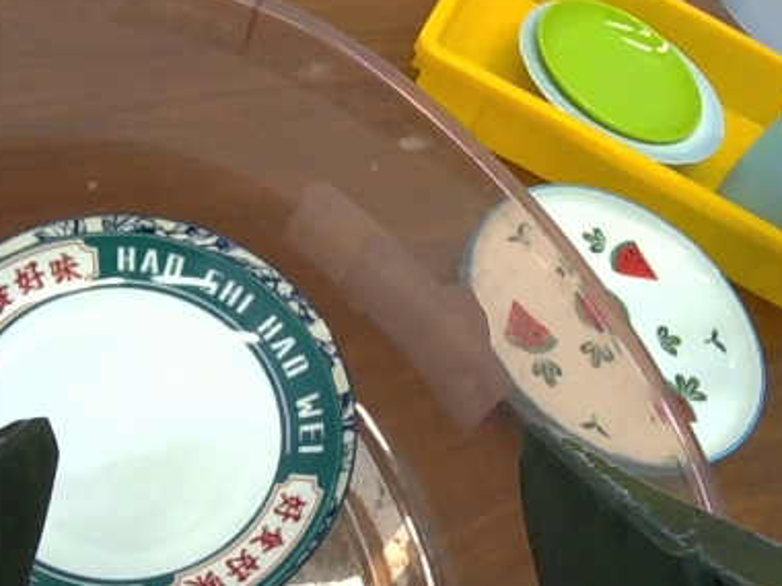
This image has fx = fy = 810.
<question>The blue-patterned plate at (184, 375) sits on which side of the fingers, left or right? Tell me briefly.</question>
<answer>To reach the blue-patterned plate at (184, 375), the hand has to go left.</answer>
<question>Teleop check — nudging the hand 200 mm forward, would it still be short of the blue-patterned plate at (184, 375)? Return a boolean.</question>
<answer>false</answer>
